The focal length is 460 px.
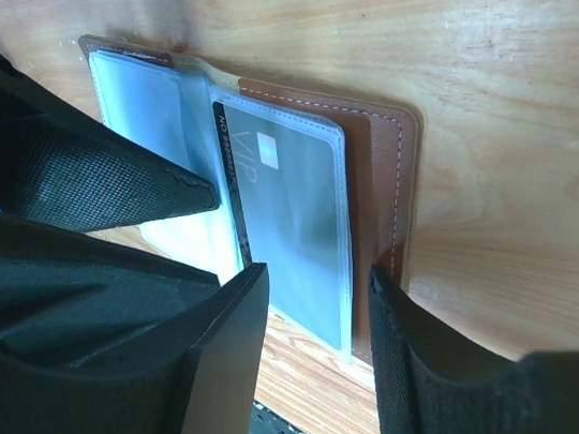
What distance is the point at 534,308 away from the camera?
0.376 feet

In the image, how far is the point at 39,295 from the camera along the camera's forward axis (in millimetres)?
129

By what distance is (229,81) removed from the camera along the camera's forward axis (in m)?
0.156

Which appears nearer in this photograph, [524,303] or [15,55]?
[524,303]

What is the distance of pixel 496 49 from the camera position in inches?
3.65

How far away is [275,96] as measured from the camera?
0.469 feet

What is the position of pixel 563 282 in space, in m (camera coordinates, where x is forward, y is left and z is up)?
(0.106, -0.067, -0.016)

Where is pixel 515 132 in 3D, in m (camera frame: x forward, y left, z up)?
(0.098, -0.050, 0.019)

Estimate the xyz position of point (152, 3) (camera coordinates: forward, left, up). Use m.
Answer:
(0.170, 0.049, 0.077)

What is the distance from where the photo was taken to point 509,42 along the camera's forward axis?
3.55 inches

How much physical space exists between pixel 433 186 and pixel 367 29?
0.044m

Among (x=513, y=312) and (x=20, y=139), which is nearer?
(x=513, y=312)

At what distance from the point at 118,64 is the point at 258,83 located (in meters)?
0.077

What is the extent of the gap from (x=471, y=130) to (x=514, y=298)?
47 mm

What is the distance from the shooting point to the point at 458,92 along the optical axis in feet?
0.338

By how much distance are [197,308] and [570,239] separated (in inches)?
3.39

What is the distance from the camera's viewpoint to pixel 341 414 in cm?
21.7

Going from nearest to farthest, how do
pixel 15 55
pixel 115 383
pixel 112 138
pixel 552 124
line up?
pixel 115 383
pixel 552 124
pixel 112 138
pixel 15 55

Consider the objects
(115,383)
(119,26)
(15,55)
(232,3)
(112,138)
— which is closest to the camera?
(115,383)

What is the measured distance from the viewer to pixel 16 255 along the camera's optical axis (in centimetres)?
11.7

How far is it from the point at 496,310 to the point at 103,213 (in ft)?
0.466

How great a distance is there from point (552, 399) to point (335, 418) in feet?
0.697

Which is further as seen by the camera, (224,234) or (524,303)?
(224,234)
